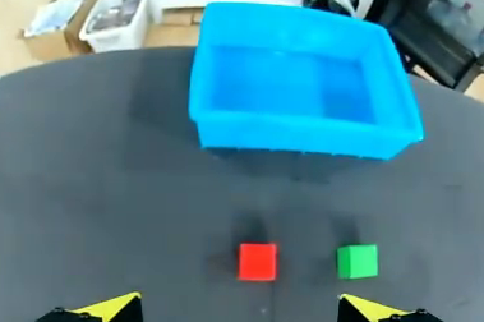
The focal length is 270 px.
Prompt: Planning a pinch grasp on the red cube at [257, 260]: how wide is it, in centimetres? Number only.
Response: 3.3

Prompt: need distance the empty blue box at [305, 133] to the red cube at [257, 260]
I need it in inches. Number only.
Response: 4.8

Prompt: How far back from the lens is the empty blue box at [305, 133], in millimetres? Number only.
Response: 237

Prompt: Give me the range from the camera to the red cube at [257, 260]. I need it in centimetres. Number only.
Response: 22.4

